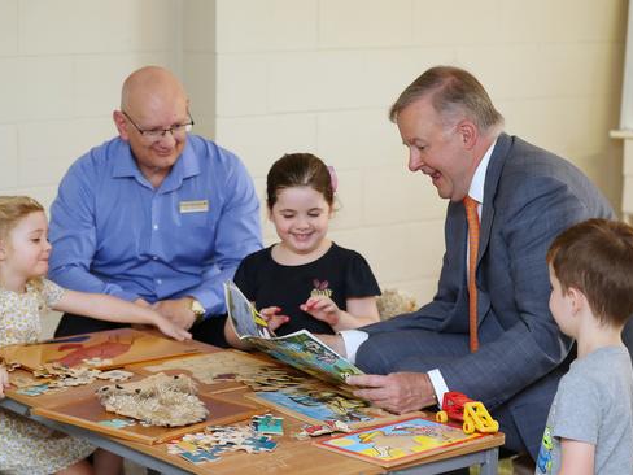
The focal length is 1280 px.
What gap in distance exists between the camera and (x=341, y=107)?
506 cm

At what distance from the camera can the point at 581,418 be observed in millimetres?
2421

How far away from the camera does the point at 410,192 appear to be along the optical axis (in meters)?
5.37

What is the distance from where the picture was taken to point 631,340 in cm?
281

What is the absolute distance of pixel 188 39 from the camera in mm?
4781

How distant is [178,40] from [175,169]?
3.72 feet

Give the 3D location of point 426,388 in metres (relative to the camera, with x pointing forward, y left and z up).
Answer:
(2.67, -0.23, -0.32)

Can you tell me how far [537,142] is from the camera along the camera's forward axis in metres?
5.68

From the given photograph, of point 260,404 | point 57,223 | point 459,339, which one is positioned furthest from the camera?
point 57,223

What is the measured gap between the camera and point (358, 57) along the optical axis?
16.6 feet

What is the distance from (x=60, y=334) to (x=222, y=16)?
145 centimetres

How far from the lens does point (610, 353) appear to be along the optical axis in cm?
250

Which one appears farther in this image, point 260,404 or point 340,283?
point 340,283

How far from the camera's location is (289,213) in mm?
3310

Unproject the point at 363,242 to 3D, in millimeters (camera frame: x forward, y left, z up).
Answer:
(5252, -195, -19)

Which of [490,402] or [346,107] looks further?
[346,107]

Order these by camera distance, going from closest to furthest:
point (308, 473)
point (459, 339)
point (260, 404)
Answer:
1. point (308, 473)
2. point (260, 404)
3. point (459, 339)

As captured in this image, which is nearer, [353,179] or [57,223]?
[57,223]

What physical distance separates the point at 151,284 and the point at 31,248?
67cm

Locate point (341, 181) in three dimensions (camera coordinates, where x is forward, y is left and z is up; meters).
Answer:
(5.14, -0.10, 0.23)

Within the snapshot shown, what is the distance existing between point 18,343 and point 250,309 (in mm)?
686

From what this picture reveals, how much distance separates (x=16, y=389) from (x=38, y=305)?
518mm

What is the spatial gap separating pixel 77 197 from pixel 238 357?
97cm
